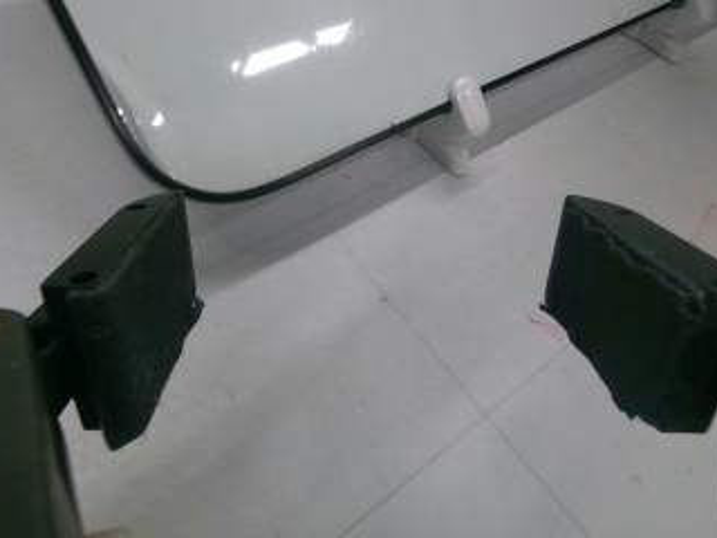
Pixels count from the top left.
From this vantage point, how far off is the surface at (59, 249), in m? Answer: About 0.162 m from the camera.
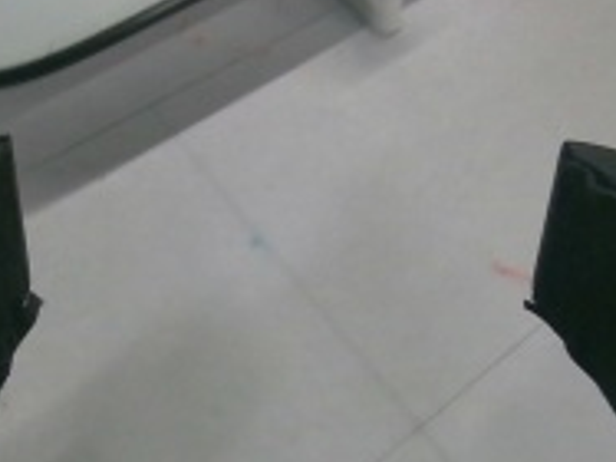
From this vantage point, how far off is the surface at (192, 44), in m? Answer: About 0.177 m from the camera.
